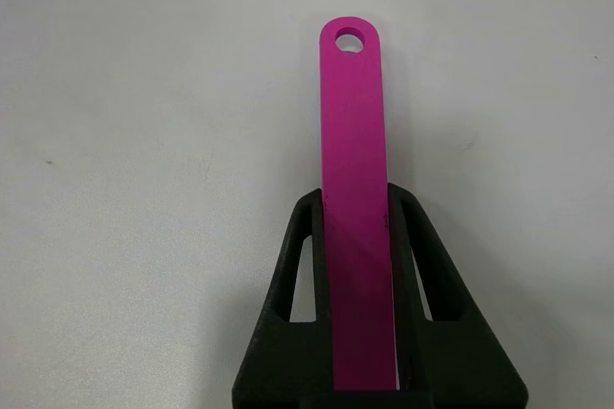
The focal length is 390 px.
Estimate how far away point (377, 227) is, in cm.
11.8
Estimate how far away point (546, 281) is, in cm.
13.1
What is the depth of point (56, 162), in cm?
12.9
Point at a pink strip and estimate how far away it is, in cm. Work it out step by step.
Pixel: (355, 177)
Edges: (323, 205), (387, 202)
Apparent size = √((387 - 323)² + (205 - 202)²) = 64 px
Actual size ≈ 1.9 cm
Depth = focal length × actual size / apparent size = 390 × 1.9 / 64 = 11.6 cm
